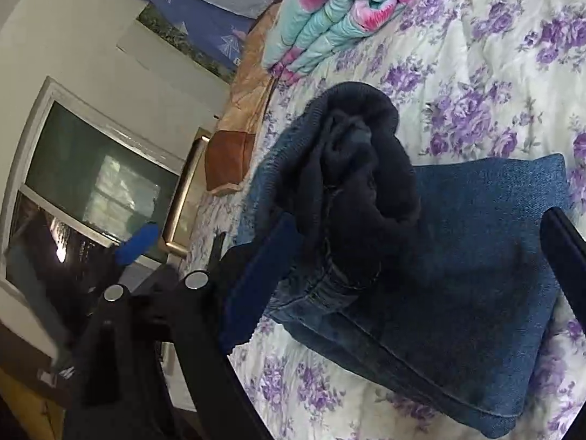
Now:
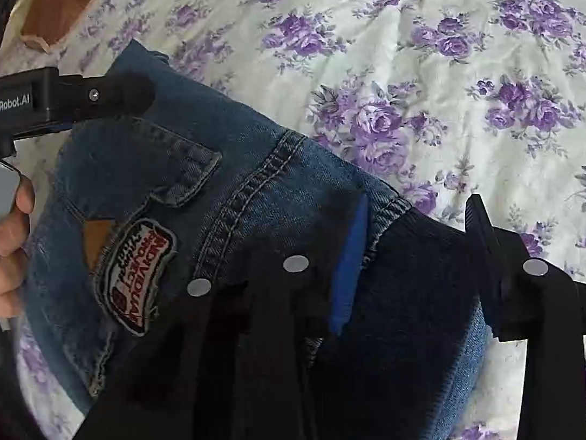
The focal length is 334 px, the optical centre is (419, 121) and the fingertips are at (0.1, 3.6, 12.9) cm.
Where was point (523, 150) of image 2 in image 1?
[570, 71]
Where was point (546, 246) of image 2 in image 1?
out of view
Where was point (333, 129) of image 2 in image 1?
[441, 126]
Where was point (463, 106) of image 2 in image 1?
[518, 61]
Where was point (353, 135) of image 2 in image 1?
[455, 124]
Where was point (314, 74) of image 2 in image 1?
[419, 98]
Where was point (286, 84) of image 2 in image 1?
[404, 115]
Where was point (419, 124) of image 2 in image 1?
[494, 92]
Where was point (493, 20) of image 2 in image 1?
out of view
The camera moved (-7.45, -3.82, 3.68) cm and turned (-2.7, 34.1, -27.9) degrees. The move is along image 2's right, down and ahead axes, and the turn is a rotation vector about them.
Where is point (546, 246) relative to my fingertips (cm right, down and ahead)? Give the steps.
In image 1: out of view, so can't triangulate
Estimated depth ≈ 14.1 cm
Right of the camera ≈ 6.0 cm
Down from the camera ≈ 5.9 cm
Offset = (right, down, depth) − fingertips = (6.0, 5.9, 14.1) − (0.1, 3.6, 12.9) = (5.9, 2.3, 1.2) cm
Between the fingers? no
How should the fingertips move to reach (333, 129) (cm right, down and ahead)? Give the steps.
In image 1: (441, 126)
Lens distortion: small
With the camera's turn undone = (441, 126) rotated by (2.7, -34.1, 27.9) degrees = (231, 67)
Disparity in x = 231 − 333 = -102 px
Pixels from centre = 231 − 419 = -188 px
Depth = (focal length × move right − pixels from centre × move ahead) / disparity = (334 × (-7.45) − (-188) × 3.68) / (-102) = (-2488.3 − (-691.84)) / (-102) = -1796.46 / (-102) = 17.6 cm
Right of the camera ≈ -4.7 cm
Down from the camera ≈ 0.4 cm
Offset = (right, down, depth) − fingertips = (-4.7, 0.4, 17.6) − (0.1, 3.6, 12.9) = (-4.8, -3.2, 4.7) cm
Between the fingers? no
